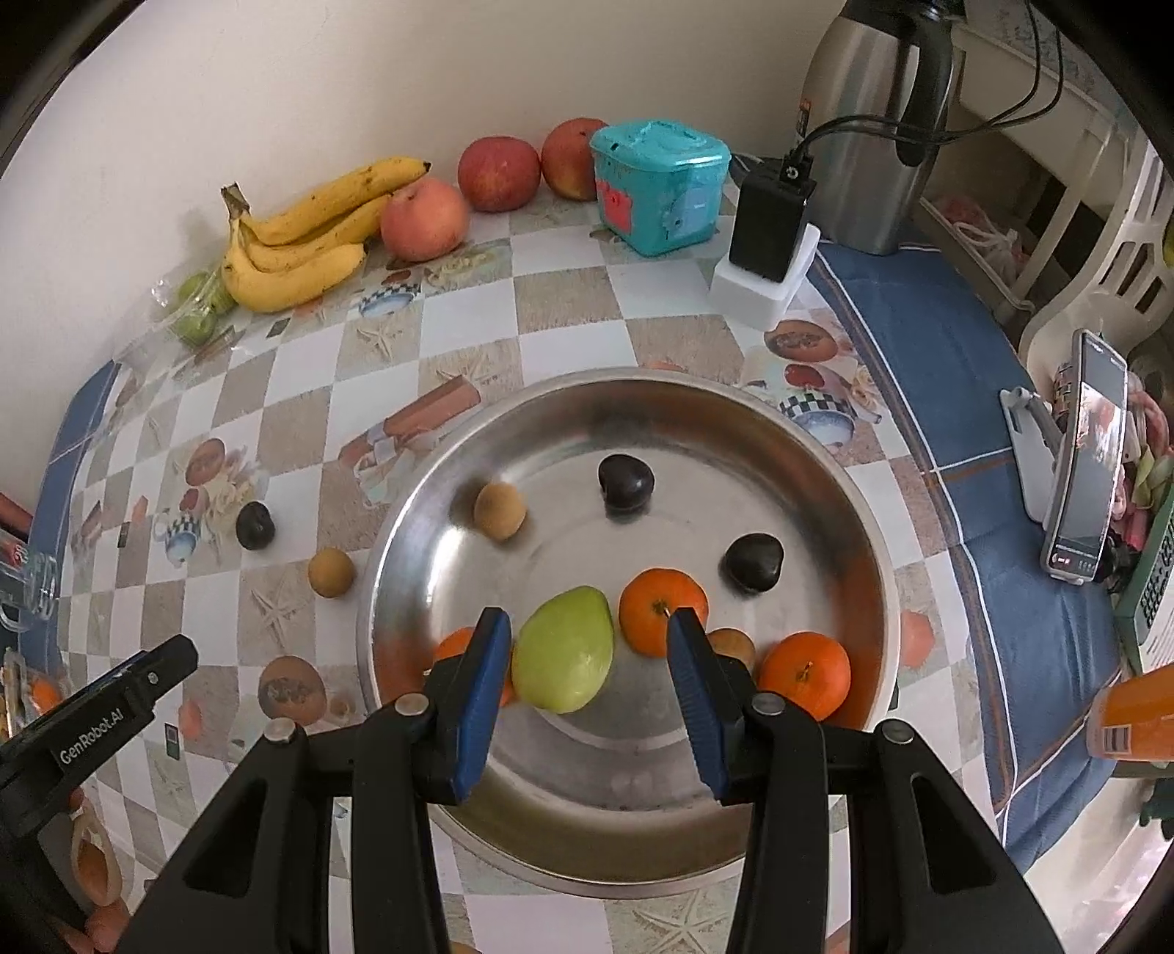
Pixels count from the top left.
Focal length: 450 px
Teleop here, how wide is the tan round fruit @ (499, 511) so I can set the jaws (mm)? My estimate is 24 mm.
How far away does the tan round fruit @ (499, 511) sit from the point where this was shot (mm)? Close to 204 mm.
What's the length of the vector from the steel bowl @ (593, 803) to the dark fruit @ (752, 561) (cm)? My estimate is 13.0 cm.
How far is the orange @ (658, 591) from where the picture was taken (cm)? Maybe 17.6 cm.
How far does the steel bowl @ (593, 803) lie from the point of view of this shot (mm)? Depth: 168 mm.
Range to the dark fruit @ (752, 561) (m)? Estimated at 0.189 m.
